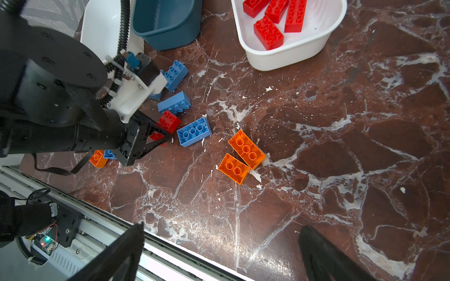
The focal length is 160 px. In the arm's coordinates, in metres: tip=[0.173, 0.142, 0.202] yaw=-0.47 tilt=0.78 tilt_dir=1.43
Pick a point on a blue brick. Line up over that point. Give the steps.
Blue brick: pixel (194, 132)
Spot straight below the gripper: (252, 202)
Gap right in the picture ≈ -0.105 m
Gap up in the picture ≈ 0.126 m
Picture right, in the arm's axes = (cos(yaw), sin(yaw)) = (cos(-0.47), sin(-0.47)) = (0.892, -0.453)
Picture up, in the arm's axes = (-sin(yaw), cos(yaw)) = (0.453, 0.892)
Move = gap right × picture right + gap up × picture up = -0.105 × (0.892, -0.453) + 0.126 × (0.453, 0.892) = (-0.037, 0.160) m
Target = tip + move = (0.173, 0.142) + (-0.037, 0.160) = (0.136, 0.302) m
Distance to move = √((-0.037)² + 0.160²) = 0.164 m
Lined up before the move (within 0.02 m)? 0.164 ≥ 0.02, so no
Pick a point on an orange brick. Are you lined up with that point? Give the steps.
Orange brick: pixel (242, 144)
Spot straight below the gripper: (252, 202)
Gap right in the picture ≈ -0.008 m
Gap up in the picture ≈ 0.093 m
Picture right, in the arm's axes = (cos(yaw), sin(yaw)) = (cos(-0.47), sin(-0.47)) = (0.892, -0.453)
Picture up, in the arm's axes = (-sin(yaw), cos(yaw)) = (0.453, 0.892)
Move = gap right × picture right + gap up × picture up = -0.008 × (0.892, -0.453) + 0.093 × (0.453, 0.892) = (0.035, 0.087) m
Target = tip + move = (0.173, 0.142) + (0.035, 0.087) = (0.208, 0.229) m
Distance to move = √(0.035² + 0.087²) = 0.094 m
Lined up (within 0.02 m)? 0.094 ≥ 0.02, so no
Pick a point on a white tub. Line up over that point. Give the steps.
White tub: pixel (325, 12)
Spot straight below the gripper: (252, 202)
Gap right in the picture ≈ 0.153 m
Gap up in the picture ≈ 0.306 m
Picture right, in the arm's axes = (cos(yaw), sin(yaw)) = (cos(-0.47), sin(-0.47)) = (0.892, -0.453)
Picture up, in the arm's axes = (-sin(yaw), cos(yaw)) = (0.453, 0.892)
Move = gap right × picture right + gap up × picture up = 0.153 × (0.892, -0.453) + 0.306 × (0.453, 0.892) = (0.275, 0.204) m
Target = tip + move = (0.173, 0.142) + (0.275, 0.204) = (0.448, 0.346) m
Distance to move = √(0.275² + 0.204²) = 0.342 m
Lined up before the move (within 0.02 m)? 0.342 ≥ 0.02, so no
